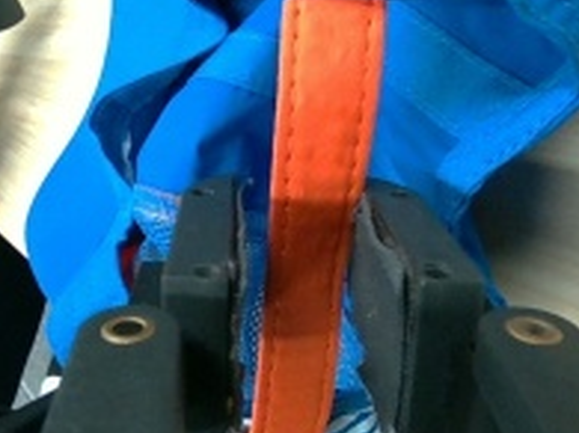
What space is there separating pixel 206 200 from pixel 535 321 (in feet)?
0.16

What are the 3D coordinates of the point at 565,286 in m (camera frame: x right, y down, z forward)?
(0.054, 0.014, 0.132)

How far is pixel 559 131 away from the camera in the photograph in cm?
12.8

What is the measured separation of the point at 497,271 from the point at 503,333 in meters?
0.07

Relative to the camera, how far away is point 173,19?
0.21 m

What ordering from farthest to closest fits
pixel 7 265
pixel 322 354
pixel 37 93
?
pixel 7 265 > pixel 37 93 > pixel 322 354

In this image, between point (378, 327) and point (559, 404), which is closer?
point (559, 404)

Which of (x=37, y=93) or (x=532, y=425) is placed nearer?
(x=532, y=425)

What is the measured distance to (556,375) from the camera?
64 mm

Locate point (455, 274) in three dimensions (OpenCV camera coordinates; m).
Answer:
(0.018, 0.006, 0.074)

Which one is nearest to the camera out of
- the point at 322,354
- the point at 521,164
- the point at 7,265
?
the point at 322,354

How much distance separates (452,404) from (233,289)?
2.9 centimetres

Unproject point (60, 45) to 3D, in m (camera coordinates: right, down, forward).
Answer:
(-0.130, -0.097, 0.351)

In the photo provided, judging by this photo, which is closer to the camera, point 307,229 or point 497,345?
point 497,345

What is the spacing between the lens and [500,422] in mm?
65

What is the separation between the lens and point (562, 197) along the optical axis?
0.441 feet

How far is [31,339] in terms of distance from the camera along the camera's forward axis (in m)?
1.30

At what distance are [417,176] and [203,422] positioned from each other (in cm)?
7.1

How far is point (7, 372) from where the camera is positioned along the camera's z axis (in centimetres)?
129.0

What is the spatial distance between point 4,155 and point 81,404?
37.3cm

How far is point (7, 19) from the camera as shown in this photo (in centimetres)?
32.4

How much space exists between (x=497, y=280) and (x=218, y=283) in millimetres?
86

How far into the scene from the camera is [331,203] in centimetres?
9.4
